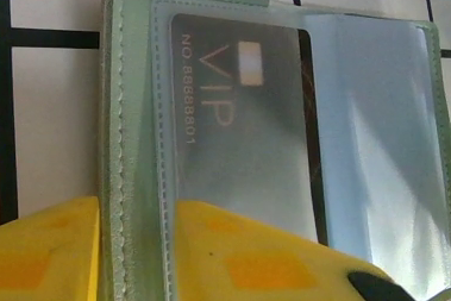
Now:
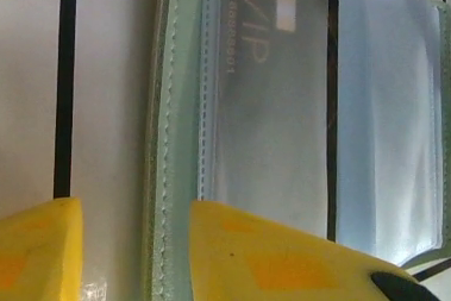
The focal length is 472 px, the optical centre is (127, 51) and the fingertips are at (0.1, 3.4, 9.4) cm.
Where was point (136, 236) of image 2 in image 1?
out of view
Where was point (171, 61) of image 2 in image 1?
[120, 142]
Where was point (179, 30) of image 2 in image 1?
[126, 107]
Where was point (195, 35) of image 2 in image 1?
[146, 109]
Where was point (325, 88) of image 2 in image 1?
[305, 140]
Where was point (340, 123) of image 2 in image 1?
[326, 173]
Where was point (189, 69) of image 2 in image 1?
[142, 148]
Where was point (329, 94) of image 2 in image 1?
[309, 145]
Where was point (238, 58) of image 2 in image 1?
[199, 126]
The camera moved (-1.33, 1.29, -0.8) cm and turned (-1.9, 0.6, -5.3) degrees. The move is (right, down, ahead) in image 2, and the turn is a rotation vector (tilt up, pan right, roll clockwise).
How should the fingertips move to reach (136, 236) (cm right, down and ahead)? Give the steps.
Match in image 1: out of view, so can't triangulate
Depth by eye ≈ 10.7 cm
Right of the camera = (x − centre x) × depth ÷ focal length = (136 − 127) × 10.7 ÷ 472 = 0.2 cm
Down from the camera = (y − centre y) × depth ÷ focal length = (236 − 51) × 10.7 ÷ 472 = 4.2 cm
Offset = (right, down, depth) − fingertips = (0.2, 4.2, 10.7) − (0.1, 3.4, 9.4) = (0.1, 0.8, 1.3) cm
If I closed now, would that point be between the fingertips? maybe
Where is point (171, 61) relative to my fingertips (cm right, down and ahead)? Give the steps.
Match in image 1: (120, 142)
Lens distortion: small
Corrected for the turn = (120, 142) rotated by (1.9, -0.6, 5.3) degrees = (108, 125)
Shift in y = 125 − 61 = 64 px
Pixels from centre = 125 − 51 = 74 px
Depth = (focal length × move down − pixels from centre × move ahead) ÷ shift = (472 × 1.29 − 74 × (-0.8)) ÷ 64 = (608.88 − (-59.2)) ÷ 64 = 668.08 ÷ 64 = 10.4 cm
Right of the camera = (x − centre x) × depth ÷ focal length = (171 − 127) × 10.4 ÷ 472 = 1.0 cm
Down from the camera = (y − centre y) × depth ÷ focal length = (61 − 51) × 10.4 ÷ 472 = 0.2 cm
Offset = (right, down, depth) − fingertips = (1.0, 0.2, 10.4) − (0.1, 3.4, 9.4) = (0.9, -3.2, 1.0) cm
If I closed now, would that point be between the fingertips? no
